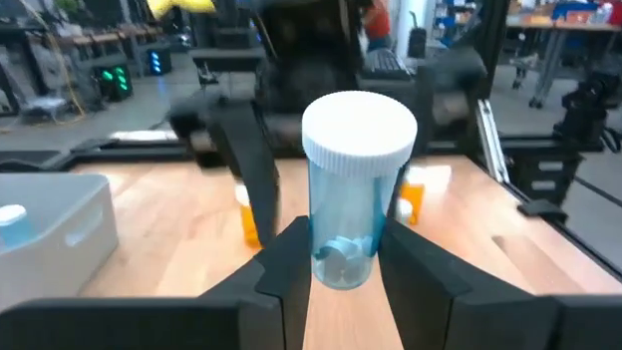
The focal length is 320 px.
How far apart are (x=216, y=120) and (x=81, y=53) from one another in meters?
4.493

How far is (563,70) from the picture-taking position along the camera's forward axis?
4.193 m

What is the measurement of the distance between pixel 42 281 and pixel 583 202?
2825mm

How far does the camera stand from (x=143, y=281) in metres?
0.327

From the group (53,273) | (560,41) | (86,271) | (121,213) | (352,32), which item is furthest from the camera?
(560,41)

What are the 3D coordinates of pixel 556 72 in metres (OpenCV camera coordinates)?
(3.069, -1.283, 3.939)

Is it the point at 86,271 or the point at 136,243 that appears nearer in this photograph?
the point at 86,271

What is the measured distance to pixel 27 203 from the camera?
36.1 centimetres

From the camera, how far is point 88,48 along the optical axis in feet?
12.292

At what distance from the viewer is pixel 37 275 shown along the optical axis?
0.880 ft

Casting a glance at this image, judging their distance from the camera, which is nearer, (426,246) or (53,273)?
(426,246)

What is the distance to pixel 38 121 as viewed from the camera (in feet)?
11.459

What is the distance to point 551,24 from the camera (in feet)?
11.930

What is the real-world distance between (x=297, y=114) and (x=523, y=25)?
5.238 meters

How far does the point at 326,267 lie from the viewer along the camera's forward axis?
9.7 cm

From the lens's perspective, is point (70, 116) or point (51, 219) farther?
point (70, 116)

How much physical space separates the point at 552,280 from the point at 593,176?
2976 mm

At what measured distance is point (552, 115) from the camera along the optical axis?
359.0cm

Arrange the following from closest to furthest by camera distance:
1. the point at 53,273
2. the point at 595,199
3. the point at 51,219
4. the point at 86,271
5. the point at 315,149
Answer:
the point at 315,149
the point at 53,273
the point at 86,271
the point at 51,219
the point at 595,199

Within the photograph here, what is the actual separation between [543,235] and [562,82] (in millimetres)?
5336

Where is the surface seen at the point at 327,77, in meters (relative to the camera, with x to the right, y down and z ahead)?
(0.010, -0.058, 0.190)

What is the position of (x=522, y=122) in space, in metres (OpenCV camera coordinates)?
(2.259, -0.564, 3.376)

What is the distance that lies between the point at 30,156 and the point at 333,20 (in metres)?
3.448
